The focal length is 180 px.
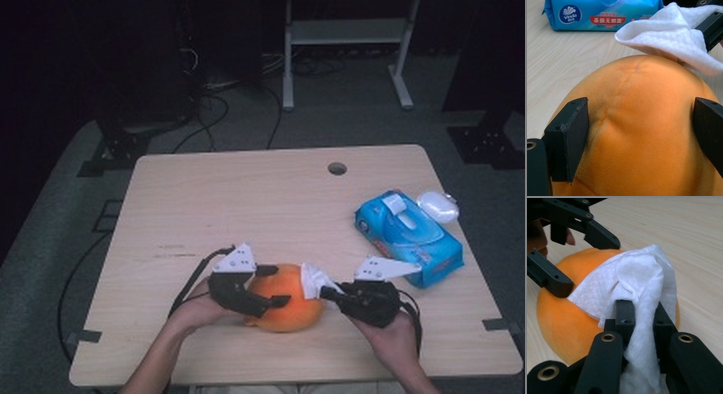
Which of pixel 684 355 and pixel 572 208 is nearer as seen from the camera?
pixel 684 355

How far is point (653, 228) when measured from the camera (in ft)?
1.191

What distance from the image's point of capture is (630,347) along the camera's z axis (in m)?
0.073

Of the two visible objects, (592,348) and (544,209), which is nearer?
(592,348)

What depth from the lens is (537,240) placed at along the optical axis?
0.180 m

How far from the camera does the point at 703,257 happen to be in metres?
0.275

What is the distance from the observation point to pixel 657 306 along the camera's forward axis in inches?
3.42

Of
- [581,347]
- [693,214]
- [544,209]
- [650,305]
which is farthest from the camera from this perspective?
[693,214]

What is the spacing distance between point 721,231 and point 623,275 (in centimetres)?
30.4

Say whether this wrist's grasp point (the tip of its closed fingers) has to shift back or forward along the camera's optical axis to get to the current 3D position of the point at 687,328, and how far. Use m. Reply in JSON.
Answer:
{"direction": "forward", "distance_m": 0.083}

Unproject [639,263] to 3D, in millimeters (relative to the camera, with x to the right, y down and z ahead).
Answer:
(8, -16, 90)

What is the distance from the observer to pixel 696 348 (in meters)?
0.063

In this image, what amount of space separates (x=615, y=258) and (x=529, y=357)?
0.163 meters

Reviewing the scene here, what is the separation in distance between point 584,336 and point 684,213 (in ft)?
1.246

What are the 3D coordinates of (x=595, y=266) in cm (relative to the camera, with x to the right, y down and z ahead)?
(-2.1, -2.1, 12.3)

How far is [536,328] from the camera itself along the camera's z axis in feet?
0.742

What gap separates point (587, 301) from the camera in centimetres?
10.4

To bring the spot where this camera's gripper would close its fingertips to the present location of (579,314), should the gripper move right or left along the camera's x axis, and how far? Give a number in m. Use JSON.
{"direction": "left", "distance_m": 0.032}

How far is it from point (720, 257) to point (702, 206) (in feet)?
0.636

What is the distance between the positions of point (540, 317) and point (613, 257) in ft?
0.234

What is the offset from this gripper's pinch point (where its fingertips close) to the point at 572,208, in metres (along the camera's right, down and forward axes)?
(-0.056, -0.092, 0.057)

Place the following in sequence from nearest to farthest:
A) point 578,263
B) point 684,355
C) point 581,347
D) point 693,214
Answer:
point 684,355 < point 581,347 < point 578,263 < point 693,214

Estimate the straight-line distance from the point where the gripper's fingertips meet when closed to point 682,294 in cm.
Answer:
13.6

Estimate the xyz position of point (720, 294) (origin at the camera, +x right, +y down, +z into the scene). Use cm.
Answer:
(11.6, -0.1, 22.1)

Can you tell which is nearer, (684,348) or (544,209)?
(684,348)

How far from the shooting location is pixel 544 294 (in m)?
0.136

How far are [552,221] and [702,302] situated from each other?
0.191m
